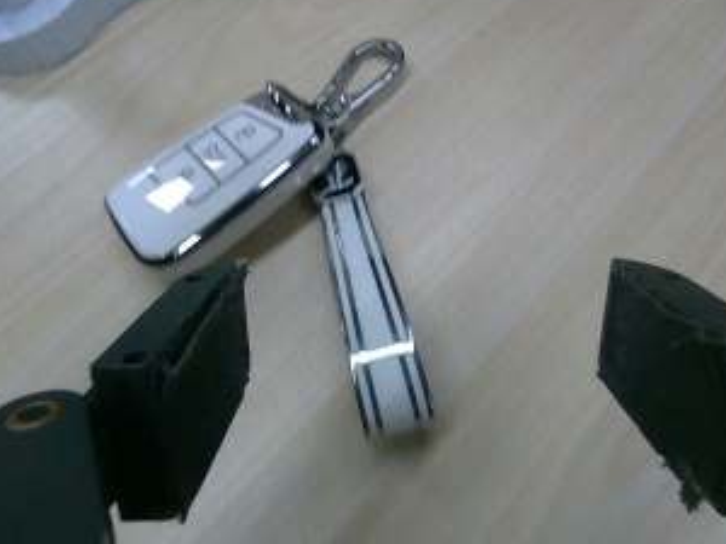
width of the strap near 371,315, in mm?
15 millimeters
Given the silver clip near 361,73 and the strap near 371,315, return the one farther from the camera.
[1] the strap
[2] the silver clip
[2]
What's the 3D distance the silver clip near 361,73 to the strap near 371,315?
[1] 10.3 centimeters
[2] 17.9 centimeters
[1]
